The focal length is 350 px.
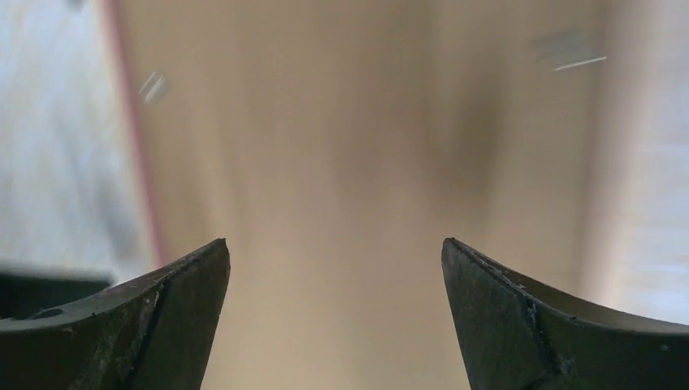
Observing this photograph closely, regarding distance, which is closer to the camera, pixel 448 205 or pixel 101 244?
pixel 448 205

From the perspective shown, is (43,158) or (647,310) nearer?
(647,310)

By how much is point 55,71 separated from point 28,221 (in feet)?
0.602

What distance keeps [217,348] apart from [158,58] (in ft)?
0.824

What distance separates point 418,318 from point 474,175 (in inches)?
4.09

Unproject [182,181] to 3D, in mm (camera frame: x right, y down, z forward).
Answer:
(-132, -13, 284)

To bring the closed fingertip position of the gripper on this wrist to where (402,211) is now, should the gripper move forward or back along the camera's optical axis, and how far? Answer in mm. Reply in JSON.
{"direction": "forward", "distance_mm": 73}

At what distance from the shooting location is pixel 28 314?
27.4 centimetres

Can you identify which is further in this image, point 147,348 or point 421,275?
point 421,275

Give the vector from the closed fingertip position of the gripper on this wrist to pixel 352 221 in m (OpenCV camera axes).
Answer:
(0.009, -0.004, 0.088)

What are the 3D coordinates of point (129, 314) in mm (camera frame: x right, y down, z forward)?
(-48, 26, 77)

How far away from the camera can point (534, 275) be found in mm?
203

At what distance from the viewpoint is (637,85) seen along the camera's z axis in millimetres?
164

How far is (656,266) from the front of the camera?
0.590ft

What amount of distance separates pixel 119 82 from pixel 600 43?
32.5cm

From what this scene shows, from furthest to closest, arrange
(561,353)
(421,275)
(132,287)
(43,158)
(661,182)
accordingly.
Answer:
(43,158)
(421,275)
(661,182)
(132,287)
(561,353)

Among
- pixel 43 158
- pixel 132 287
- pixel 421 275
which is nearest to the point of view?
pixel 132 287

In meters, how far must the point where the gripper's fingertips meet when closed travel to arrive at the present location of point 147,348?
0.080

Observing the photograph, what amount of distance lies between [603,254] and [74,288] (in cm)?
38.6

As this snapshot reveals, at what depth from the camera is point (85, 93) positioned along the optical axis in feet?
0.979

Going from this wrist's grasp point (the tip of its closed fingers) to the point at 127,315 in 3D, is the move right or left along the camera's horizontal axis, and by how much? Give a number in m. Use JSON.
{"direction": "left", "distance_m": 0.044}

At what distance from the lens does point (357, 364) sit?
267mm

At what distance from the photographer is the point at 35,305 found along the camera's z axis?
10.91 inches

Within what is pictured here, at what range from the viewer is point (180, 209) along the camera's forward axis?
293mm

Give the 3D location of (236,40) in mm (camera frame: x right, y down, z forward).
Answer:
(-73, -105, 234)

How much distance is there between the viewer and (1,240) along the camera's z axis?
1.361ft

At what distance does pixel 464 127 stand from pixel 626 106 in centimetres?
7.5
